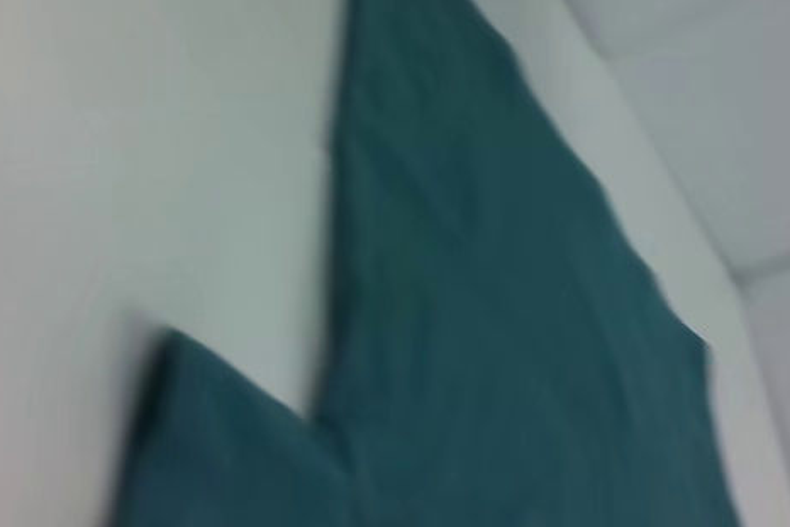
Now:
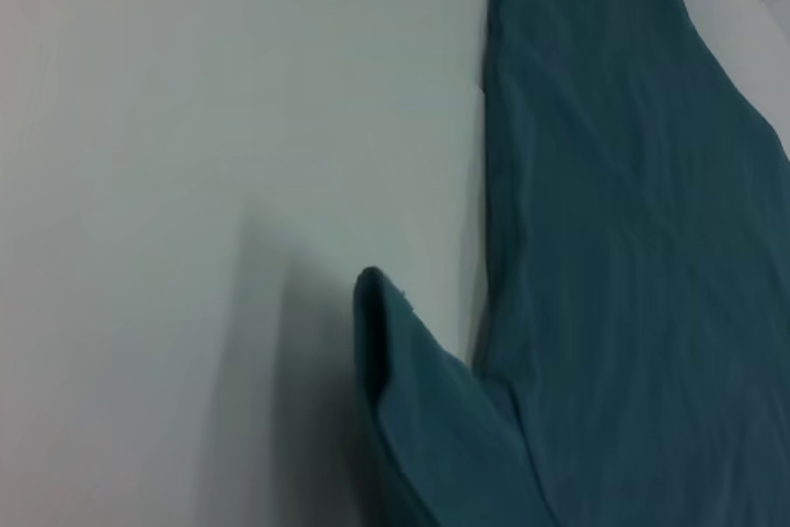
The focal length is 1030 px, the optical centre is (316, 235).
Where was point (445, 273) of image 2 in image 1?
[285, 327]
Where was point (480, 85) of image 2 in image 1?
[327, 149]
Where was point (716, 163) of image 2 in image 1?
[546, 216]
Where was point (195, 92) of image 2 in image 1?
[57, 166]
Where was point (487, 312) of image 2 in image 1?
[323, 361]
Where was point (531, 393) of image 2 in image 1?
[359, 436]
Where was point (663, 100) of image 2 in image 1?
[500, 159]
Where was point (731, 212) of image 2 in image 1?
[558, 261]
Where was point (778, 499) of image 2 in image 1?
[587, 525]
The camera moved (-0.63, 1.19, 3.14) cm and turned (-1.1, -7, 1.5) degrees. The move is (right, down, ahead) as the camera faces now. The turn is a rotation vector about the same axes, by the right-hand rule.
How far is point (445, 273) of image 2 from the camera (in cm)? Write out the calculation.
In image 1: (285, 327)
Lens distortion: small
Without the rotation = (285, 327) rotated by (1.1, 7, -1.5) degrees = (413, 307)
Disparity in y = 307 - 273 = 34 px
Pixels from centre = 307 - 235 = 72 px
Depth = (focal length * move down - pixels from centre * move ahead) / disparity = (1030 * 1.19 - 72 * 3.14) / 34 = (1225.7 - 226.08) / 34 = 999.62 / 34 = 29.4 cm
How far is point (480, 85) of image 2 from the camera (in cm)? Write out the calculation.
In image 1: (327, 149)
Lens distortion: small
Without the rotation = (327, 149) rotated by (1.1, 7, -1.5) degrees = (451, 126)
Disparity in y = 126 - 85 = 41 px
Pixels from centre = 126 - 235 = -109 px
Depth = (focal length * move down - pixels from centre * move ahead) / disparity = (1030 * 1.19 - (-109) * 3.14) / 41 = (1225.7 - (-342.26)) / 41 = 1567.96 / 41 = 38.2 cm
